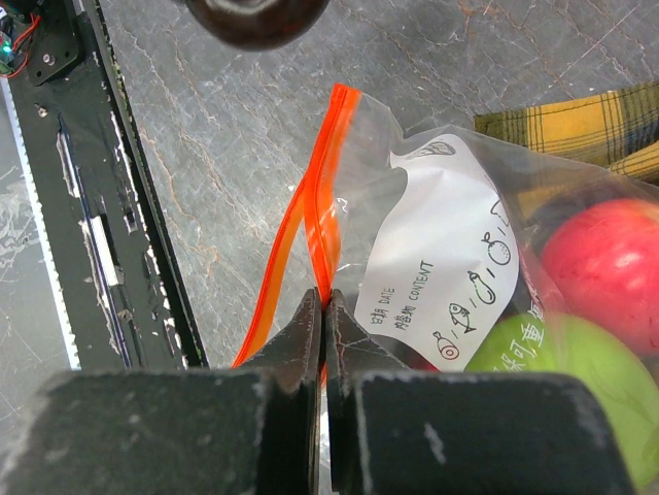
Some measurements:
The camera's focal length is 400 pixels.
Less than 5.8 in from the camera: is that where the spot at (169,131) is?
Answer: no
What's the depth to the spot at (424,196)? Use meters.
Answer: roughly 0.146 m
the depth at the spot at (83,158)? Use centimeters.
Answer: roughly 39.4 cm
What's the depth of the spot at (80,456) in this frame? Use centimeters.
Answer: roughly 2.9 cm
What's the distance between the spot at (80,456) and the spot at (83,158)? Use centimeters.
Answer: roughly 44.1 cm
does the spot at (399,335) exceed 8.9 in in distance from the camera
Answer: no
